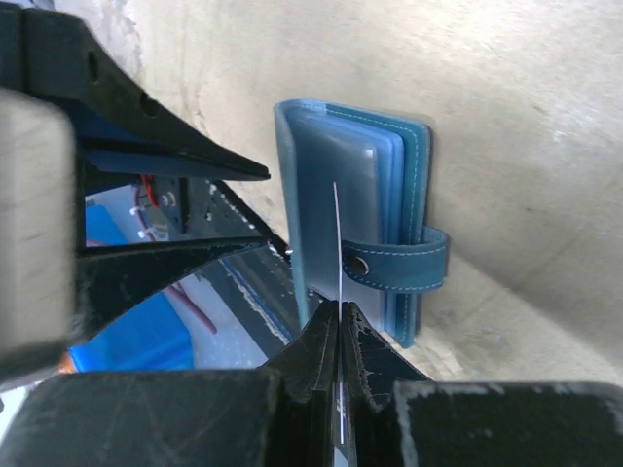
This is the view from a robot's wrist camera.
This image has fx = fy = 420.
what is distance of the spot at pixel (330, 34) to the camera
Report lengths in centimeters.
I'd estimate 17.4 centimeters.

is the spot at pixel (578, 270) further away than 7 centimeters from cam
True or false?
true

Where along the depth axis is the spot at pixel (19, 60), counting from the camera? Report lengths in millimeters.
The depth is 102 millimeters.

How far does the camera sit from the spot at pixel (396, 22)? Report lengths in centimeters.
About 14.6 centimeters.

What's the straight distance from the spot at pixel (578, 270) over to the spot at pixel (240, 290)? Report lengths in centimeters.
About 25.1 centimeters.

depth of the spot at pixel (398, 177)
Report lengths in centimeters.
The camera is 15.2 centimeters from the spot at pixel (398, 177).

